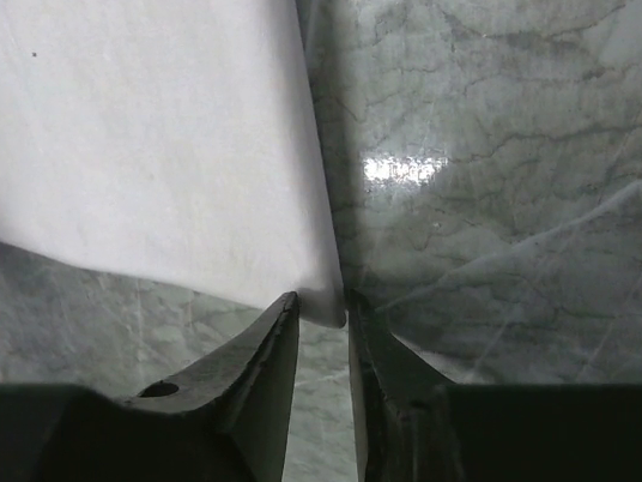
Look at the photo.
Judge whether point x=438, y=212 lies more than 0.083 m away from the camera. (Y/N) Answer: Y.
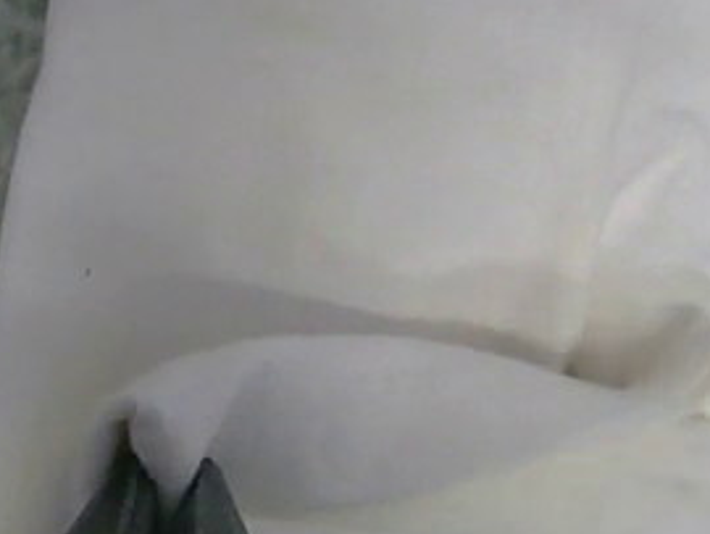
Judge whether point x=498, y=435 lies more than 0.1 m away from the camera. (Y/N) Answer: Y.
